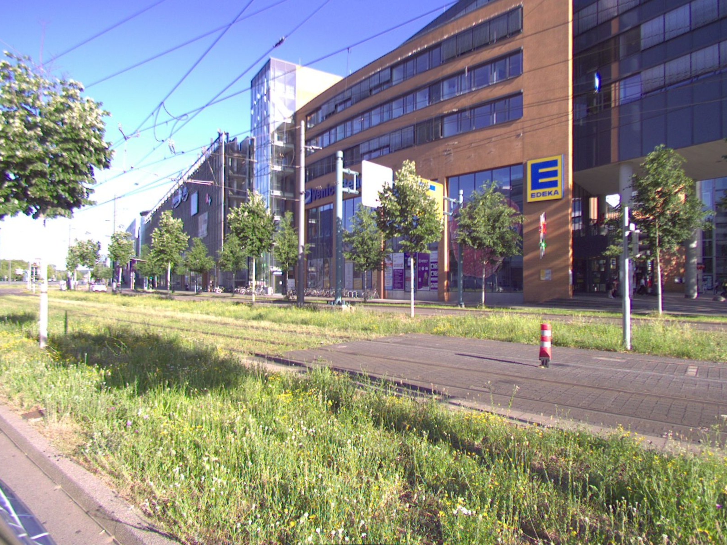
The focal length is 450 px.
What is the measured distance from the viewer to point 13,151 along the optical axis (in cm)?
790

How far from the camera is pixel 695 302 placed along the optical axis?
1242 inches

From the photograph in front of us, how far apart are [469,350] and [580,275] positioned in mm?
29458

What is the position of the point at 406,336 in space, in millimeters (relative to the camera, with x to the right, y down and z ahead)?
(1343, 1933, 14044)

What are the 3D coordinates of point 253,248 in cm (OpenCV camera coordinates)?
(-612, -130, 2516)

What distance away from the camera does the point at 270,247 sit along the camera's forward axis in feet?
86.3

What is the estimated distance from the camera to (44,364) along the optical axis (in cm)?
673

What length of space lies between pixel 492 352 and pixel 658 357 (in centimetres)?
353

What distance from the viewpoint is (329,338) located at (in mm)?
13291

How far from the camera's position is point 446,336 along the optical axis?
13.8 m

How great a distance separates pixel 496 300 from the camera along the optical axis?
35415 millimetres

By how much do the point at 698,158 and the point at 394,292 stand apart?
25.1 metres

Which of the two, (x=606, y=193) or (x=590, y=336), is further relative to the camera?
(x=606, y=193)

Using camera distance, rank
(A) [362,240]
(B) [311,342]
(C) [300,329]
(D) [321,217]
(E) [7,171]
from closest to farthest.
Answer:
(E) [7,171] → (B) [311,342] → (C) [300,329] → (A) [362,240] → (D) [321,217]

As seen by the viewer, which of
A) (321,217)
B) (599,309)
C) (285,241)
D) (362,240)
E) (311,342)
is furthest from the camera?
(321,217)

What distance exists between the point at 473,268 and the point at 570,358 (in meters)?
27.4

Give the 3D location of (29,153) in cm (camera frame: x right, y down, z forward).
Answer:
(-585, -203, 792)

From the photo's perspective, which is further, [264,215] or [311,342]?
[264,215]

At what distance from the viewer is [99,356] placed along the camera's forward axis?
8.97 metres

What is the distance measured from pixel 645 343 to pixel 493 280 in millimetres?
24684

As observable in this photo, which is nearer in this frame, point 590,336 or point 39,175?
point 39,175

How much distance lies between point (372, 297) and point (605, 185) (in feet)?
74.2

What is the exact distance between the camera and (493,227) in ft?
91.8
